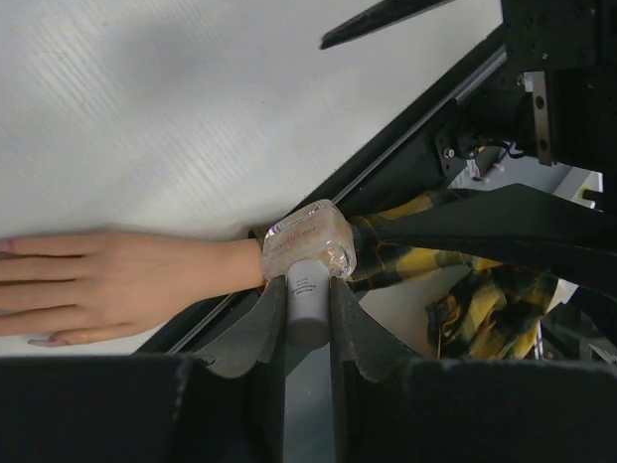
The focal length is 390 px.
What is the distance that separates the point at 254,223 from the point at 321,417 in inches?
12.27

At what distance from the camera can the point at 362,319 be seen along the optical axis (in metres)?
0.099

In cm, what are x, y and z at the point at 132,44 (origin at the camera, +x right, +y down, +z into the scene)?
(-12.1, -12.9, 27.0)

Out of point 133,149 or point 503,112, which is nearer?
point 133,149

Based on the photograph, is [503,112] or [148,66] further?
[503,112]

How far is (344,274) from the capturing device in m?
0.155

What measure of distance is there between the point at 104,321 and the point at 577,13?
322 mm

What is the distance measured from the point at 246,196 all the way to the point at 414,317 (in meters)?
0.351

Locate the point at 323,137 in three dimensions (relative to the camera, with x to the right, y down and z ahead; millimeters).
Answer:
(15, -92, 386)

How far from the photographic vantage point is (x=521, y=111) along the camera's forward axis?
458 millimetres

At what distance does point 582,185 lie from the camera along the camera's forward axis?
696mm

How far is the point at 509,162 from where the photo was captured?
597mm

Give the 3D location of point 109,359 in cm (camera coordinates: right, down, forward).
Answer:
(-1.8, 1.1, 3.5)

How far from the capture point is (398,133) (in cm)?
45.0

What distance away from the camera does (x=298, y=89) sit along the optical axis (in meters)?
0.354

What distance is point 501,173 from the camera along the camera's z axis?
59.4 cm

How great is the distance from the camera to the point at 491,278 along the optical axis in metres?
0.594

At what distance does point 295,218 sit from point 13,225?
0.212 metres

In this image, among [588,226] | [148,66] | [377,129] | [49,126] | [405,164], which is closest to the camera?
[588,226]

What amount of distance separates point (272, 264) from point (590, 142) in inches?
5.39

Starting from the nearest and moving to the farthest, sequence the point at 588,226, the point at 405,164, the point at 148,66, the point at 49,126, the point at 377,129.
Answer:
the point at 588,226, the point at 49,126, the point at 148,66, the point at 377,129, the point at 405,164

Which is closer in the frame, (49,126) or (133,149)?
(49,126)
